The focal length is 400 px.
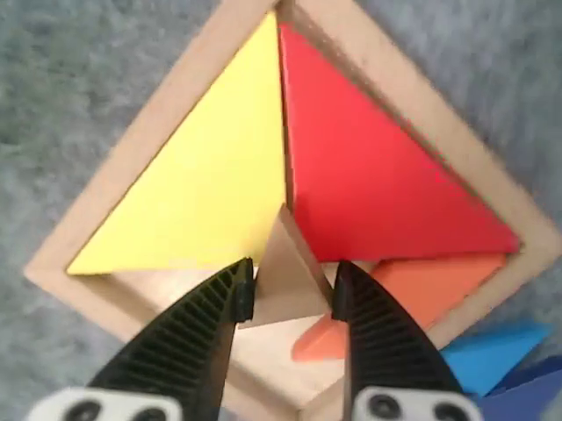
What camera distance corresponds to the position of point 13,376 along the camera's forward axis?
0.490ft

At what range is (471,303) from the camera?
0.426 feet

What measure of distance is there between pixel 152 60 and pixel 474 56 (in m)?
0.09

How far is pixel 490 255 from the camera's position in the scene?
4.88 inches

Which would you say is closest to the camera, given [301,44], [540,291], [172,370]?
[172,370]

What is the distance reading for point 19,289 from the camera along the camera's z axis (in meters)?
0.14

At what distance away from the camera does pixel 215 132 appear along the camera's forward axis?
0.11m

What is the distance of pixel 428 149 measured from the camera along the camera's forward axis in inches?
4.47

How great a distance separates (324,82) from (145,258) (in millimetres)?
75

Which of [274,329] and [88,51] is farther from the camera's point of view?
[274,329]

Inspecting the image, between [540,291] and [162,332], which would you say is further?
[540,291]

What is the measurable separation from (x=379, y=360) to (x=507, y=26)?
3.65 inches

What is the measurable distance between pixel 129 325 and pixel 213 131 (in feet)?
0.23

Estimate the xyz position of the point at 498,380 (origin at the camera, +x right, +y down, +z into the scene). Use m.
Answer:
(0.081, 0.063, 0.145)

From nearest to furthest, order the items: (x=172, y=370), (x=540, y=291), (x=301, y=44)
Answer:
1. (x=172, y=370)
2. (x=301, y=44)
3. (x=540, y=291)

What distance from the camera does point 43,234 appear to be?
12.9cm

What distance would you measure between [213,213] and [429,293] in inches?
2.88

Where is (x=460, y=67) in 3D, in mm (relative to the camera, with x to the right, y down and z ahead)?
(51, -38, 111)

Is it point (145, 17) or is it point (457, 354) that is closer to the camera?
point (145, 17)

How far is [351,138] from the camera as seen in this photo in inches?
4.38

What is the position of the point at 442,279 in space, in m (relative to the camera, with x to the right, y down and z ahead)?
(0.052, 0.023, 0.126)

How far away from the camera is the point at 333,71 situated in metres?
0.11
